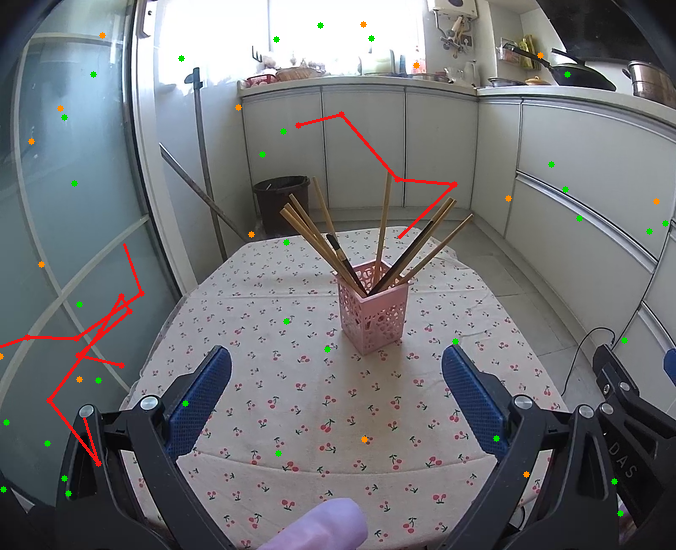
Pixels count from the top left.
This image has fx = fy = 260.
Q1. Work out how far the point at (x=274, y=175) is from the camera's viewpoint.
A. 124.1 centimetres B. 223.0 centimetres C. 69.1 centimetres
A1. A.

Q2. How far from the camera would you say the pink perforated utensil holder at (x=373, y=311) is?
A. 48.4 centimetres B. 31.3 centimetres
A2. B.

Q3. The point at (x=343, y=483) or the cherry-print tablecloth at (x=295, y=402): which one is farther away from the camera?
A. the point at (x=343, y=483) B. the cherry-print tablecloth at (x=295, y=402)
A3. B.

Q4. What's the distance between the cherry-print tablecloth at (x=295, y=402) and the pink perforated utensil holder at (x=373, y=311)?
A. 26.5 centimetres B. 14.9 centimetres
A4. B.

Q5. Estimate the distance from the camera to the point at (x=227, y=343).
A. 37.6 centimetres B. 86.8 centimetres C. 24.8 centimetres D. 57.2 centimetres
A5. A.

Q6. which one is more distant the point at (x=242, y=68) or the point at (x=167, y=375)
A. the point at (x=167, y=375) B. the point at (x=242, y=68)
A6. B.

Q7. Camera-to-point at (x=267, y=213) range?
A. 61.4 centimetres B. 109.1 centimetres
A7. B.

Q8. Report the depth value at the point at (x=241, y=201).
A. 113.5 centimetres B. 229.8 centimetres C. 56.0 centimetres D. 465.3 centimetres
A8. A.

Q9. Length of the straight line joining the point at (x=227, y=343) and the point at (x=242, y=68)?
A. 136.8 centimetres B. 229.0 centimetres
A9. A.

